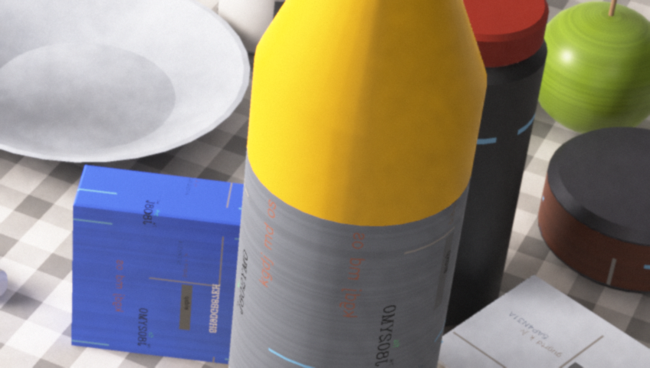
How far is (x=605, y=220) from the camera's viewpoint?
0.80m

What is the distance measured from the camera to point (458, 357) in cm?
72.8

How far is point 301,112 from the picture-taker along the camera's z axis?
57.5 centimetres

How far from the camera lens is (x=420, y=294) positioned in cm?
62.1

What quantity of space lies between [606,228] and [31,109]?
27.7 centimetres

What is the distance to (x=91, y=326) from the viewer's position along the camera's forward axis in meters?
0.75

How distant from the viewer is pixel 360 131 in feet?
1.87

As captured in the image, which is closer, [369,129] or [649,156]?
[369,129]

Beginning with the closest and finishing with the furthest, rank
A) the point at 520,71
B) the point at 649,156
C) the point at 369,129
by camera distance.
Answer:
the point at 369,129, the point at 520,71, the point at 649,156

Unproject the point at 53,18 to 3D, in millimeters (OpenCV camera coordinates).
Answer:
(-136, -83, 924)

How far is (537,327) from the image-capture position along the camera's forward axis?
747 mm

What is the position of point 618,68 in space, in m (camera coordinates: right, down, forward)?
(0.138, -0.054, 0.864)

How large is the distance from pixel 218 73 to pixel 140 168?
69 mm

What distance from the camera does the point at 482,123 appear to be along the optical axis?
2.334ft

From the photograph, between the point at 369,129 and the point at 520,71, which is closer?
the point at 369,129

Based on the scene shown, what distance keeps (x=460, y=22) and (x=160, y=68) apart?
353 mm

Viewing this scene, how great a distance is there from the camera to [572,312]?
756 millimetres

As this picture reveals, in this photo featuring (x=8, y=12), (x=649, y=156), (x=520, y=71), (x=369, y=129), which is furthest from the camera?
(x=8, y=12)

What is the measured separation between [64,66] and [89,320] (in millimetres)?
198

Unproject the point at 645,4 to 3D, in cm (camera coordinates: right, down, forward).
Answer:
(17.5, -9.8, 100.9)

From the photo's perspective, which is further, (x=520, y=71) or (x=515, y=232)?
(x=515, y=232)

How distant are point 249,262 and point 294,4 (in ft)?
0.32

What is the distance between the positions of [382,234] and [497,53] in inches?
5.01
